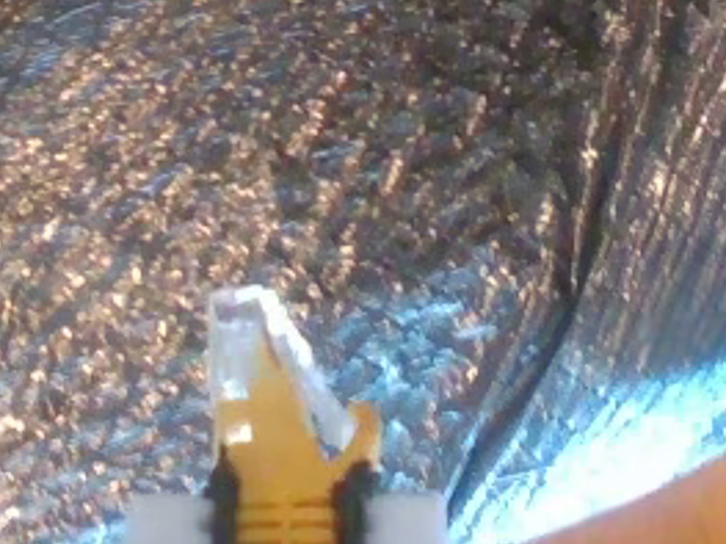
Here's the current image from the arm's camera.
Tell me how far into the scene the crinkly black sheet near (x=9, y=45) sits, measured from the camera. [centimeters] 28.8
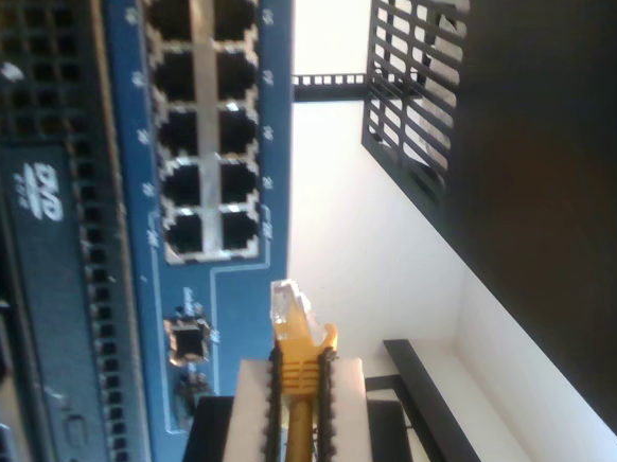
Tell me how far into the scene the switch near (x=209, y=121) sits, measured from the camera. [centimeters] 16.4
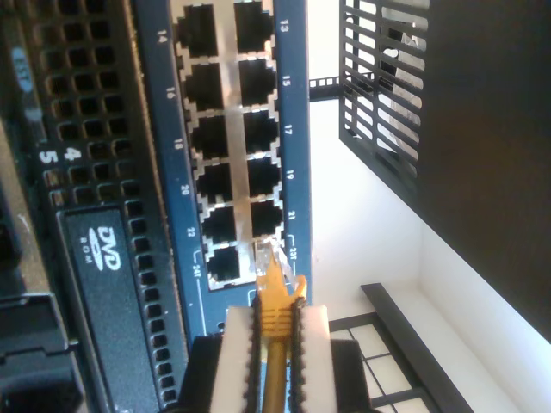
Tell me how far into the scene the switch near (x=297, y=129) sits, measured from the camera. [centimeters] 15.2
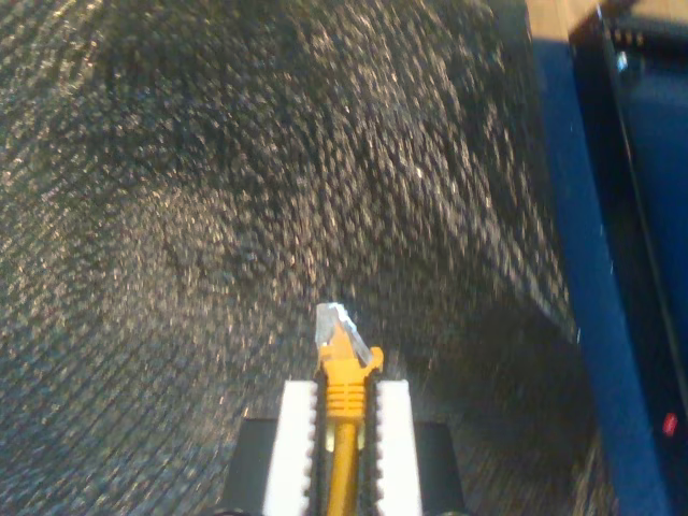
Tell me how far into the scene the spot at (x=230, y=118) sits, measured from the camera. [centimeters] 42.6
